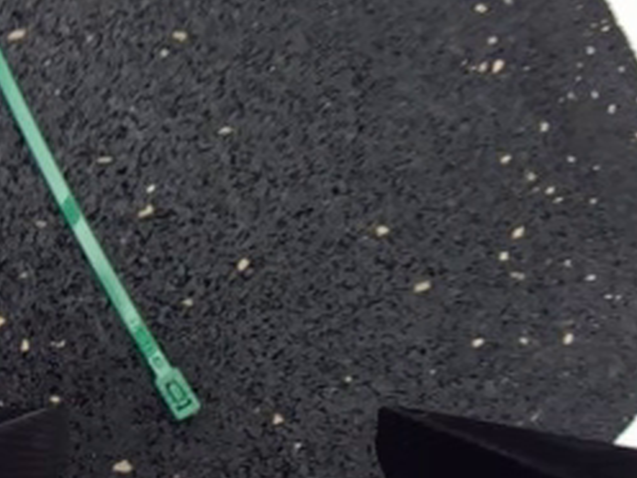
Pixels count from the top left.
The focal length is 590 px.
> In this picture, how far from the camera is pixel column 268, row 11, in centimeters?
20.0cm
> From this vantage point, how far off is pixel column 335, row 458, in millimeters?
183mm
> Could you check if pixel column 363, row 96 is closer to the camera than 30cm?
yes
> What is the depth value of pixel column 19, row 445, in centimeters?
8.6cm
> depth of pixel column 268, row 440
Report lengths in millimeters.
176mm
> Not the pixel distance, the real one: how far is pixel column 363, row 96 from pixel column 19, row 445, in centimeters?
16.5cm
